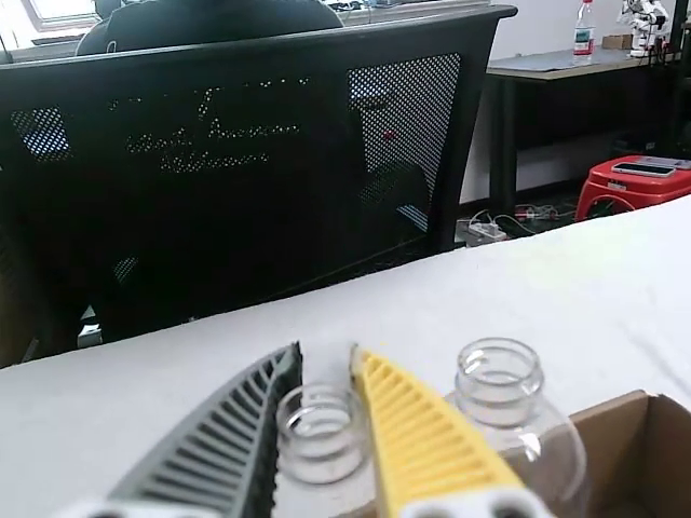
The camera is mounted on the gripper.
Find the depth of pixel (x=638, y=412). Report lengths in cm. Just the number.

15.5

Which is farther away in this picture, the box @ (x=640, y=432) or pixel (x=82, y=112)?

pixel (x=82, y=112)

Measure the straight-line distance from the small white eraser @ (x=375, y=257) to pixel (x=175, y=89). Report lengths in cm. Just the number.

No small white eraser visible.

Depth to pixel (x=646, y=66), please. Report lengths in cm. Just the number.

162.6

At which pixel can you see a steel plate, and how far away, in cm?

Not in view.

